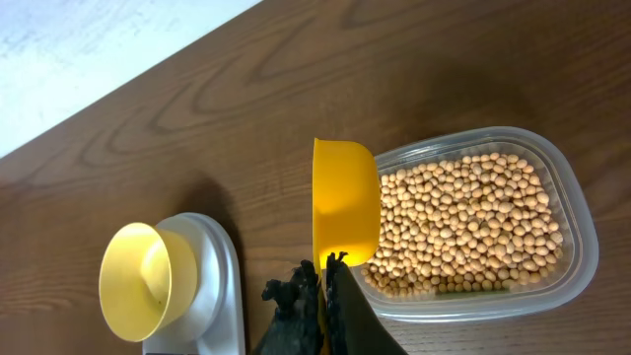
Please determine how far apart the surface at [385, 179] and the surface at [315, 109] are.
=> 5.6 inches.
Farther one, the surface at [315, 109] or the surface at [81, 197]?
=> The surface at [81, 197].
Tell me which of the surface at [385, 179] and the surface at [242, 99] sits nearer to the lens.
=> The surface at [385, 179].
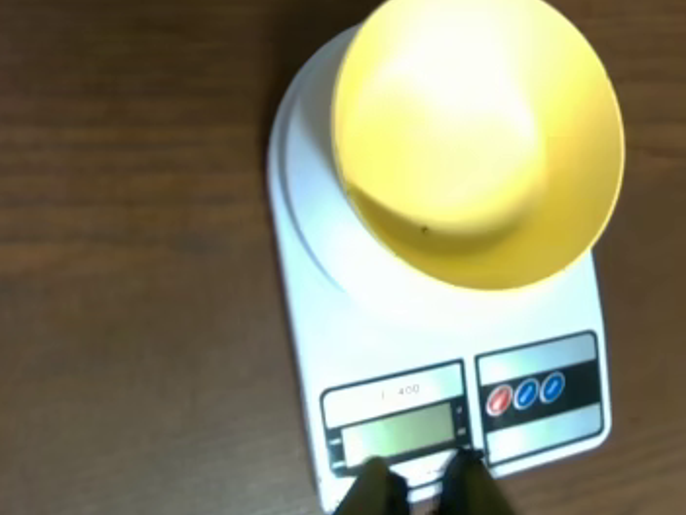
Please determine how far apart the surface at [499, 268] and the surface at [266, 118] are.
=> 5.1 inches.
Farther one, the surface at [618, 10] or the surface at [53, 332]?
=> The surface at [618, 10].
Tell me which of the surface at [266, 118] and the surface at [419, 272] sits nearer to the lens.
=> The surface at [419, 272].
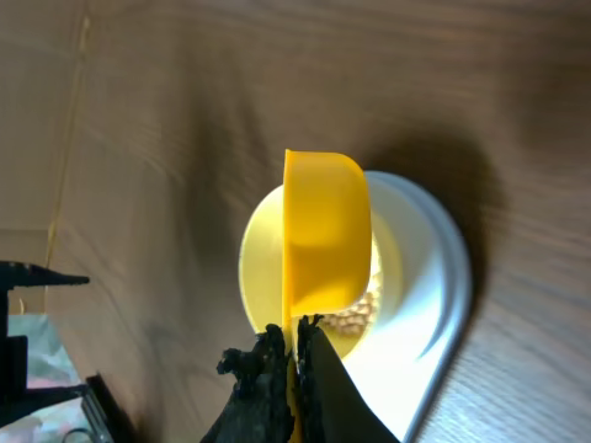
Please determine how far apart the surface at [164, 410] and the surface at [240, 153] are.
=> 14.0 inches.
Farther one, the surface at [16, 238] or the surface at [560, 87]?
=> The surface at [16, 238].
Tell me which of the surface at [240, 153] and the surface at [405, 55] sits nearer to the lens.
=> The surface at [405, 55].
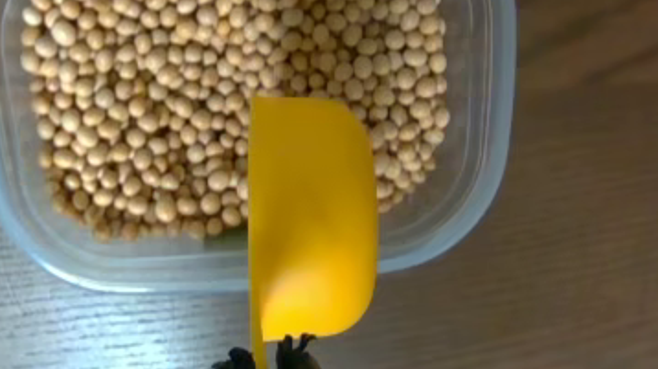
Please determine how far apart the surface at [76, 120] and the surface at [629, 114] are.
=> 9.4 inches.
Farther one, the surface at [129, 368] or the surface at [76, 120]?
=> The surface at [129, 368].
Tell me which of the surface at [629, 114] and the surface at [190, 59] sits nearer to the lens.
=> The surface at [190, 59].
